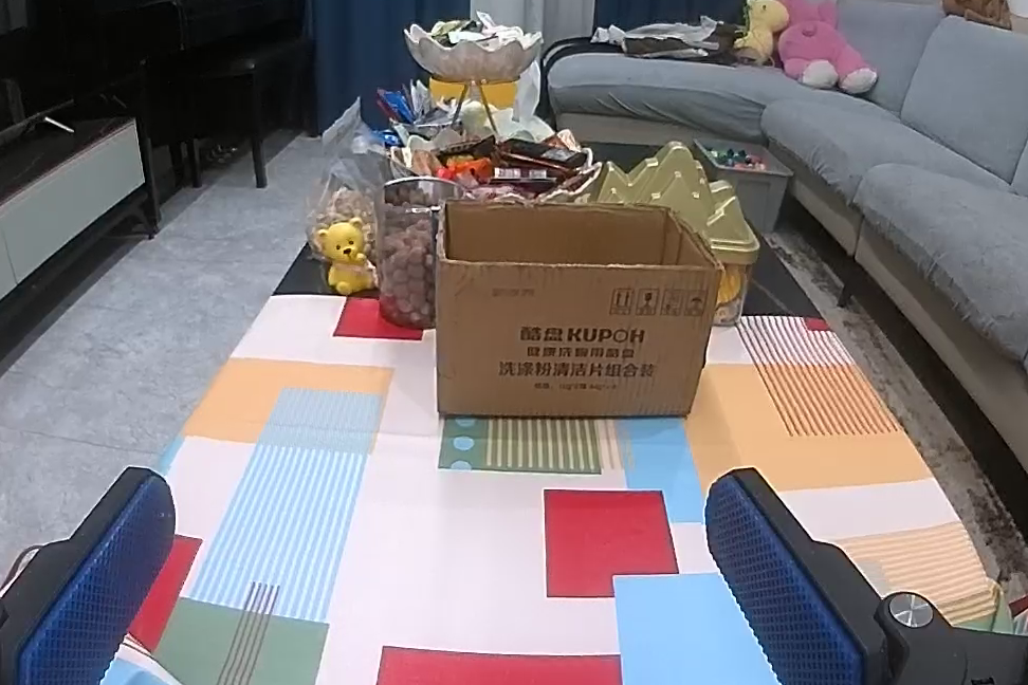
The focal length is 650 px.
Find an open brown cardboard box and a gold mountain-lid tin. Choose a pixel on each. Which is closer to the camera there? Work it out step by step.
Open brown cardboard box: pixel (572, 327), depth ≈ 51.9 cm
Gold mountain-lid tin: pixel (702, 205), depth ≈ 66.5 cm
Depths: 51.9 < 66.5
Closer: open brown cardboard box
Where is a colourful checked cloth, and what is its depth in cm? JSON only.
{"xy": [448, 628], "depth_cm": 38.3}
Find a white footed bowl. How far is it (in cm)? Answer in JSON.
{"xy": [473, 55], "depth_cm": 81.5}
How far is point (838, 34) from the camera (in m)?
2.163
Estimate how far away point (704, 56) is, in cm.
225.6
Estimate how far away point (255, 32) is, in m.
2.362
